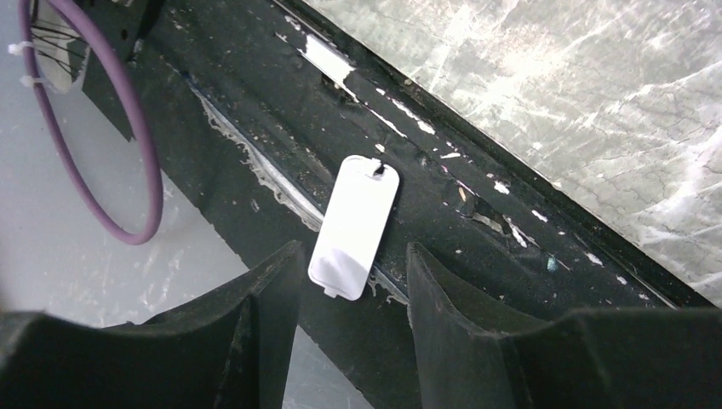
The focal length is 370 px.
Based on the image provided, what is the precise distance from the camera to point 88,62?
0.815 ft

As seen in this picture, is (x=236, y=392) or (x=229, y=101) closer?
(x=236, y=392)

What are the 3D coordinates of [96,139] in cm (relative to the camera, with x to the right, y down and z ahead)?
(-18.9, -4.4, 25.5)

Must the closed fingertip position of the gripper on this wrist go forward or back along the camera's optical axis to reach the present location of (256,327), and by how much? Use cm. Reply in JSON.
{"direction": "back", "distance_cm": 6.3}

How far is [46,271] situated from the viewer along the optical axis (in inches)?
12.57

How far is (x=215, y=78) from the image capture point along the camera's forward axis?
7.74 inches

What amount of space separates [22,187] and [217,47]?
267 millimetres

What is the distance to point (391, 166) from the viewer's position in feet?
0.511

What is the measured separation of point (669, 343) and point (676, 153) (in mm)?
109

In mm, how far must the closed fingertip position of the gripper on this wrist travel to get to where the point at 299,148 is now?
59

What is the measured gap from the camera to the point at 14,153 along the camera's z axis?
32.1 centimetres

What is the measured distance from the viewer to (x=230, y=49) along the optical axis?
0.190 meters

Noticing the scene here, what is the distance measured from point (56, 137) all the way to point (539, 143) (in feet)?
1.083

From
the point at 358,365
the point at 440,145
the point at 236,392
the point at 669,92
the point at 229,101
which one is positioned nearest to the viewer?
the point at 236,392

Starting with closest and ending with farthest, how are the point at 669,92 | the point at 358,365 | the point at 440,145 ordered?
the point at 669,92, the point at 440,145, the point at 358,365

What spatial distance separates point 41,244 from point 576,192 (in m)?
0.406

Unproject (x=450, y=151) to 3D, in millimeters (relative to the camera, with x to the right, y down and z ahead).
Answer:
(32, -20, 144)

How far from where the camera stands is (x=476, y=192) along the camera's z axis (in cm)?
14.1

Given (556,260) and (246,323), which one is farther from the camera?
(556,260)

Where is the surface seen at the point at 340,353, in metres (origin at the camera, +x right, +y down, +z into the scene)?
(-0.013, 0.071, 0.175)

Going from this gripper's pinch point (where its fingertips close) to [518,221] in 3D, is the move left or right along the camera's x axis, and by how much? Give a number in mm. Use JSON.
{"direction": "right", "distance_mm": 61}

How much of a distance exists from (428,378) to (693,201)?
0.096 m

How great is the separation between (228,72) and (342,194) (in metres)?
0.094

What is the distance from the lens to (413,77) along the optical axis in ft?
0.488

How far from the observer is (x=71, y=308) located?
1.001 feet

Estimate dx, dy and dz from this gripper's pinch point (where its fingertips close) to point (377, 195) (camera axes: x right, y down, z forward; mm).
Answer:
(10, -22, 7)

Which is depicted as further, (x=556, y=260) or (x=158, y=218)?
(x=158, y=218)
